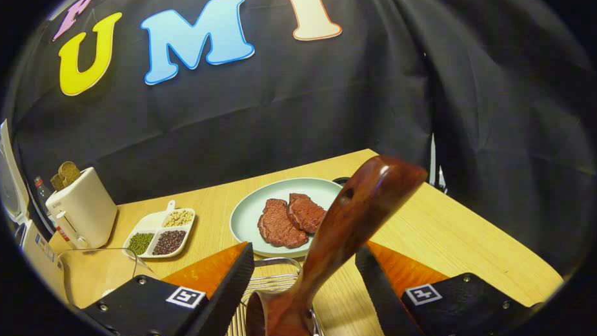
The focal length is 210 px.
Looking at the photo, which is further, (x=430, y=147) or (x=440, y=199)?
(x=430, y=147)

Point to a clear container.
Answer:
(95, 276)

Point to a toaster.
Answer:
(81, 205)

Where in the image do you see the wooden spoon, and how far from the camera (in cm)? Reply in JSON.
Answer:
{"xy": [334, 244], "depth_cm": 7.9}

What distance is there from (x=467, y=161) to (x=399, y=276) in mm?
612

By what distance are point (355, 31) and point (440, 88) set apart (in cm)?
34.1

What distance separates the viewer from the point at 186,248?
0.279 metres

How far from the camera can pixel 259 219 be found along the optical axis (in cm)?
32.5

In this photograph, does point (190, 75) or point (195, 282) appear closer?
point (195, 282)

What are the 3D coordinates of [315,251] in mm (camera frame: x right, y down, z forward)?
(7, 42, 86)

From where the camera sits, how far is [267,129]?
1.891 ft

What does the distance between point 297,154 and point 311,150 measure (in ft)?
0.138

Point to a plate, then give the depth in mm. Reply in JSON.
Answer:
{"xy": [250, 212], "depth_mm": 340}

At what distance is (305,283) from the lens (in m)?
0.094

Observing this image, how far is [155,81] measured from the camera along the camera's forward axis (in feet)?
1.464

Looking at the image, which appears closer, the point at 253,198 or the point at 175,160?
the point at 253,198

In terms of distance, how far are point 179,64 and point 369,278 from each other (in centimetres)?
66.3

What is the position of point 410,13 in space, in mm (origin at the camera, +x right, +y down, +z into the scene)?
(389, -603, 443)

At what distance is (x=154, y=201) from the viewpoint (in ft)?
1.455

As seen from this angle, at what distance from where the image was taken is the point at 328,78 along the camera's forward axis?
559 mm

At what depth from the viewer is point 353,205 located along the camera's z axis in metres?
0.072
